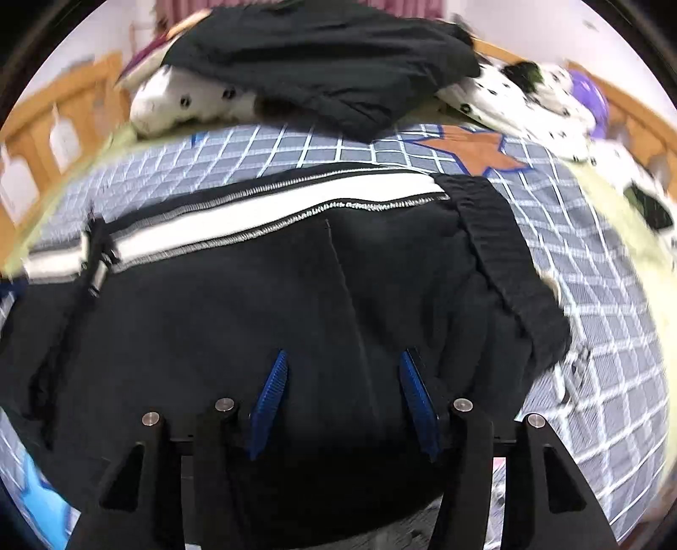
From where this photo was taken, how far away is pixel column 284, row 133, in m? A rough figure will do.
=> about 0.33 meters
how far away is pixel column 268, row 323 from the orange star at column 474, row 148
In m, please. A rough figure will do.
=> about 0.37 meters
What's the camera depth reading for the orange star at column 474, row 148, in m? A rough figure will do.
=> about 0.31 meters
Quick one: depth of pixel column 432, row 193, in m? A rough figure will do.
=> about 0.19 meters
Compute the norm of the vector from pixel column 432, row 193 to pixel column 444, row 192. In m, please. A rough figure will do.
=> about 0.01 meters
